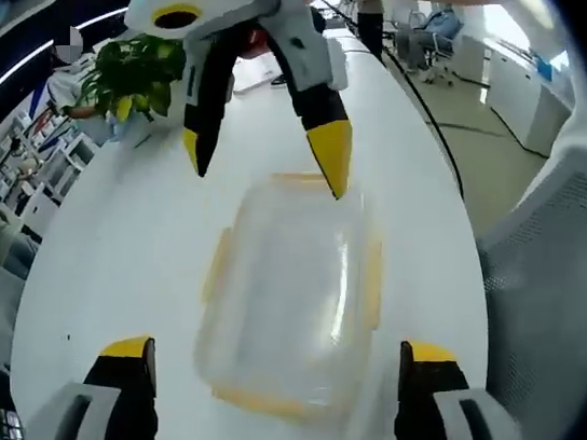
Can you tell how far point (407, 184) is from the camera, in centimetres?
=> 26.0 cm
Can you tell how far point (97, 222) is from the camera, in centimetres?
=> 37.6 cm
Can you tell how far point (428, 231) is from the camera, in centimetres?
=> 21.8 cm
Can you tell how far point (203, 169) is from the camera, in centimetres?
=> 18.2 cm
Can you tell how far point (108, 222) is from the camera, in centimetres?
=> 36.2 cm
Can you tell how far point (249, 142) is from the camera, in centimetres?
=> 38.2 cm
